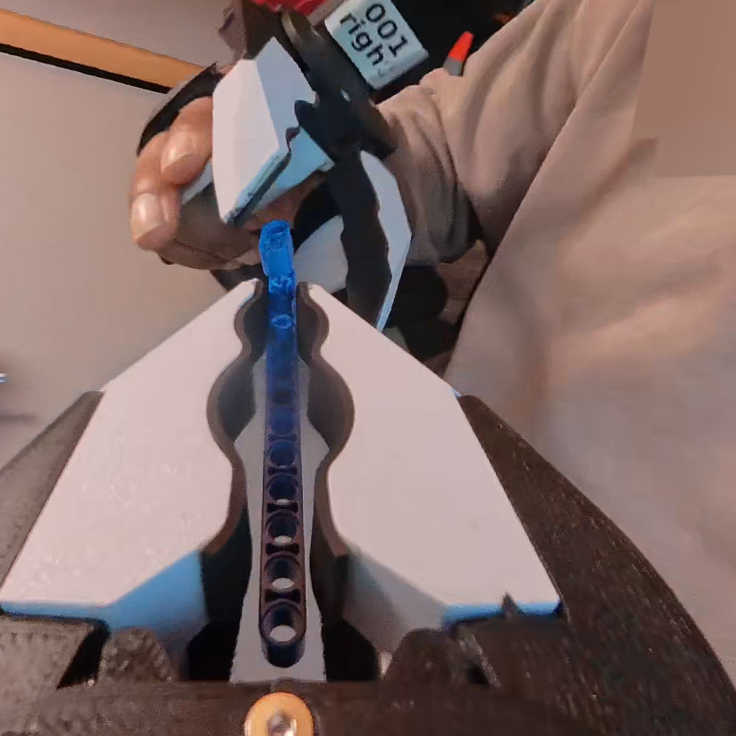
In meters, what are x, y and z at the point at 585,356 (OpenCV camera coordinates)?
(0.092, -0.007, 0.271)

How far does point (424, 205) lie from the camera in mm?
404

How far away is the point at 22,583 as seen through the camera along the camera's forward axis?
2.44 inches

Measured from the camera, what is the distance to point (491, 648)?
0.212 ft

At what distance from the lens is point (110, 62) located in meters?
0.548

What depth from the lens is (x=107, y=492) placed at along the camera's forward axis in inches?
2.90

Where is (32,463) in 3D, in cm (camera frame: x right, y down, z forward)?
(-4.9, 1.4, 7.6)

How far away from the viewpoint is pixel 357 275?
0.179 metres

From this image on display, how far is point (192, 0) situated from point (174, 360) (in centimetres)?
99.2

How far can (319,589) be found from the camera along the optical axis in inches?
3.15

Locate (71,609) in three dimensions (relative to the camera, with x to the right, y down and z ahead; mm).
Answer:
(-34, 27, 61)

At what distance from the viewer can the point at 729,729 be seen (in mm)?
62

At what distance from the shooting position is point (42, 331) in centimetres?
26.5

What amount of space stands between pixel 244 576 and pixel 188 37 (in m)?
0.764
